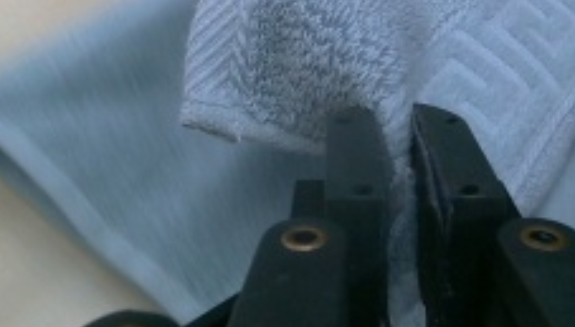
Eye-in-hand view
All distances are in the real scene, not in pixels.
how far away is pixel x=259, y=122 from pixel x=148, y=49 Answer: 9 cm
how far away is pixel x=102, y=221 from pixel x=196, y=173 Answer: 3 cm
how far away is pixel x=447, y=102 from pixel x=533, y=19 Answer: 6 cm
Please tell me the depth of pixel x=338, y=112 as seen from the camera. Answer: 12 cm
Depth reading at pixel x=196, y=173? Answer: 19 cm
